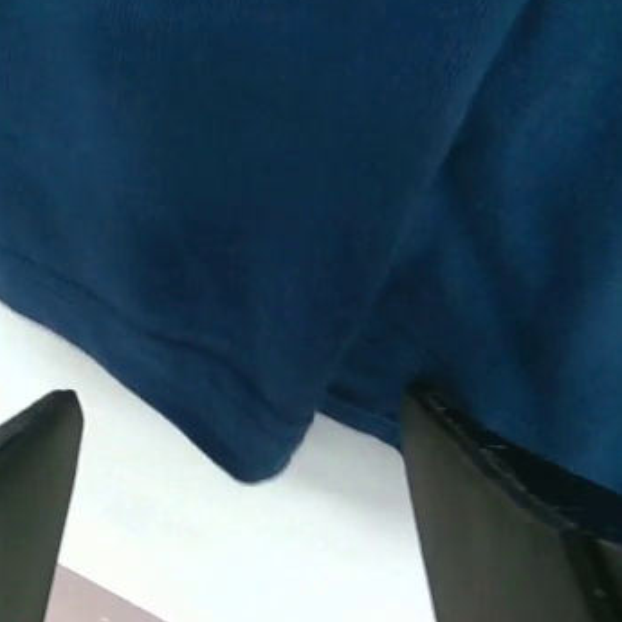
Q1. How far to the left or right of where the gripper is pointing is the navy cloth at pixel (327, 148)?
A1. 1.5 centimetres right.

